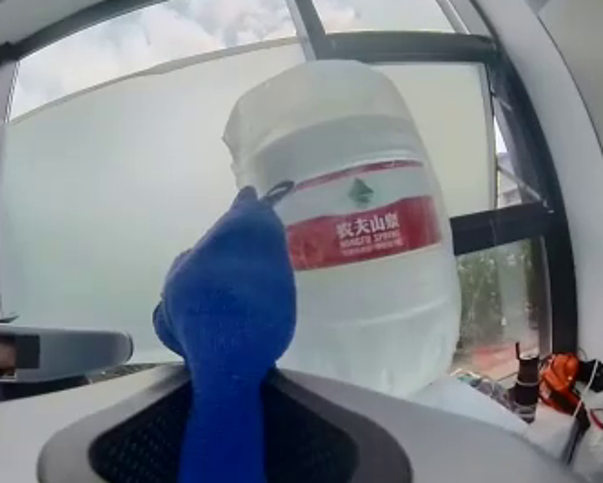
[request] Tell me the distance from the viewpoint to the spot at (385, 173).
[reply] 29.6 centimetres
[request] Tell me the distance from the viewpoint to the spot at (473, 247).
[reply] 99.8 centimetres
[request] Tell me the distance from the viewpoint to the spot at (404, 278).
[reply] 29.1 centimetres
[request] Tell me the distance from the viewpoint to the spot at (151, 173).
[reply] 94.6 centimetres
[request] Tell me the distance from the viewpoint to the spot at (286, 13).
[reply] 109.1 centimetres
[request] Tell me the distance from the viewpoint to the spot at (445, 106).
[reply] 118.3 centimetres
